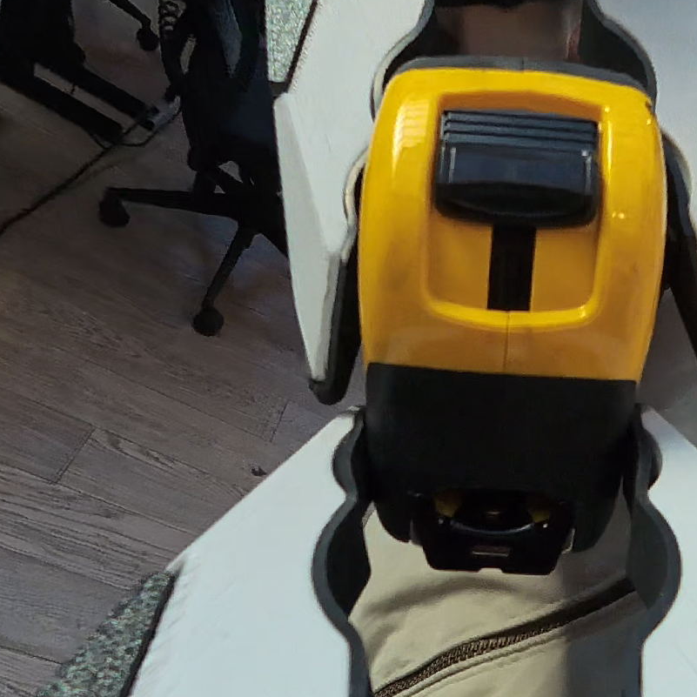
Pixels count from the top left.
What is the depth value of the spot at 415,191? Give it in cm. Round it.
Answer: 11 centimetres
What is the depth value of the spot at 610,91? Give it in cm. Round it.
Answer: 11 centimetres
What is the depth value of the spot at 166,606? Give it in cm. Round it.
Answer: 9 centimetres
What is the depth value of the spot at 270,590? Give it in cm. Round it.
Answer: 9 centimetres
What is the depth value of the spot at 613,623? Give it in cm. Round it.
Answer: 19 centimetres
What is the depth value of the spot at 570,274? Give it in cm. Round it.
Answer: 10 centimetres
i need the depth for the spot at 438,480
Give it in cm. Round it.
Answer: 12 centimetres
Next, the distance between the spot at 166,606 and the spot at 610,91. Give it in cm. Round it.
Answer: 10 centimetres
